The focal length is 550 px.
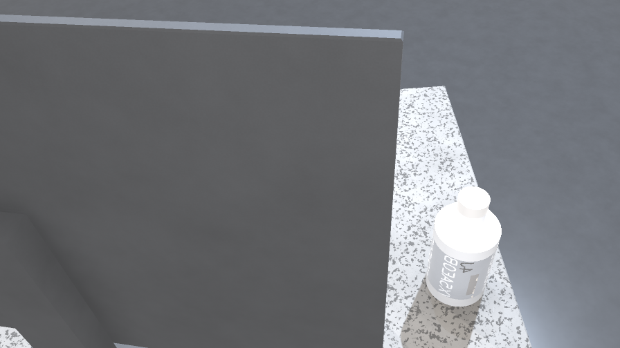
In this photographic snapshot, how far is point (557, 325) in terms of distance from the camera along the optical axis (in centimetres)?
135.3

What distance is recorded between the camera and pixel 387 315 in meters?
0.61

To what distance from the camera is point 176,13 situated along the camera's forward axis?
252.4 cm

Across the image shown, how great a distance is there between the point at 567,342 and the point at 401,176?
85.2cm

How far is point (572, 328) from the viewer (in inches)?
52.97

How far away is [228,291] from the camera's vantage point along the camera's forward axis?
1.302 ft

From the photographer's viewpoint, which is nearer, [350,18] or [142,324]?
[142,324]

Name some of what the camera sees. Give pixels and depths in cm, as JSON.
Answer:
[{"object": "bottle", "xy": [463, 248], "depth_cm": 53.9}]

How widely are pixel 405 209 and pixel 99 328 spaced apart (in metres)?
0.40

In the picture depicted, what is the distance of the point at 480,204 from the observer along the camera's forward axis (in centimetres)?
52.2

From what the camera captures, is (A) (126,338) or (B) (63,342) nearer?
(B) (63,342)

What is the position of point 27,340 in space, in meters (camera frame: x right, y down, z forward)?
(-0.237, 0.139, 0.463)

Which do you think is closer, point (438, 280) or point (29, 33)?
point (29, 33)

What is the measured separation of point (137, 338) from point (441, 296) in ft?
1.05

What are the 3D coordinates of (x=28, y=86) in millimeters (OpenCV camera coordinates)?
(-143, -45, 282)

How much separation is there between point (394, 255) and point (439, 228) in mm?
120

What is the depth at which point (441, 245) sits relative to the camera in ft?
1.82

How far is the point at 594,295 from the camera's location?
4.600 feet
